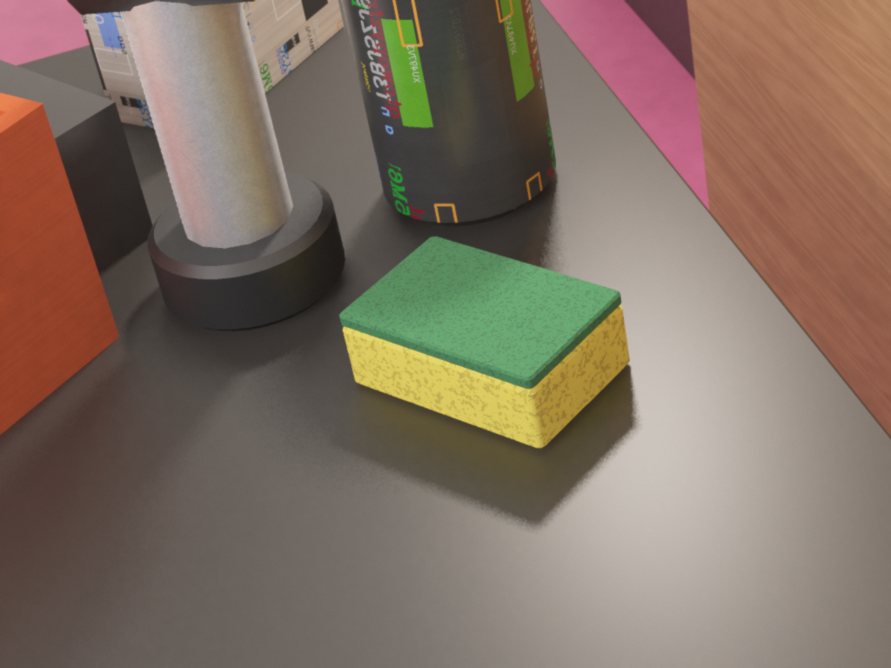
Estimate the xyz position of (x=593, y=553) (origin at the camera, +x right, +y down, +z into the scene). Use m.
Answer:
(0.054, 0.080, 0.717)

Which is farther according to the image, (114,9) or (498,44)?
(498,44)

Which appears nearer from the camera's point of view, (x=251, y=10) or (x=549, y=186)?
(x=549, y=186)

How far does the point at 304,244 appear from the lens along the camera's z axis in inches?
33.72

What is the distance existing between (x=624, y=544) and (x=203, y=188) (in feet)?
0.824

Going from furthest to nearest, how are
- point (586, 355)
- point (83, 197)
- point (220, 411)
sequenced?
1. point (83, 197)
2. point (220, 411)
3. point (586, 355)

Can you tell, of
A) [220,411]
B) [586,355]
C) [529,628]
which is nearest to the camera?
[529,628]

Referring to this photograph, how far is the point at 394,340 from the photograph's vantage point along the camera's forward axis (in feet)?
2.582

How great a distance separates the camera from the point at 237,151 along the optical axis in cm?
83.5

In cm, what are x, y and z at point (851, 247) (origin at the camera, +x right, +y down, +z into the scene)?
(22.2, -4.7, 108.1)

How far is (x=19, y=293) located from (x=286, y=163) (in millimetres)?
195

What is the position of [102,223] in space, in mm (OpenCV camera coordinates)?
(-160, -51, 921)

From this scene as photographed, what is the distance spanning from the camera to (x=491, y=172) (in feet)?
2.908

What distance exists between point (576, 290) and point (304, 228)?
13.9cm

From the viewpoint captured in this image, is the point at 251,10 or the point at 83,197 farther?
the point at 251,10

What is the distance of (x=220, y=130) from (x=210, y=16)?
50 millimetres

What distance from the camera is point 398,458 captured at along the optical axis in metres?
0.779

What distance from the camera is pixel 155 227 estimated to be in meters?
0.884

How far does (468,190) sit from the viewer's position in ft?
2.917

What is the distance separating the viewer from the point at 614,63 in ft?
7.733

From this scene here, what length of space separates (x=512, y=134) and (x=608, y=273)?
0.079m

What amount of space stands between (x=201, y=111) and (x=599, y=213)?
0.191 metres

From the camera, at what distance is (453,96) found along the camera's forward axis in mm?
861
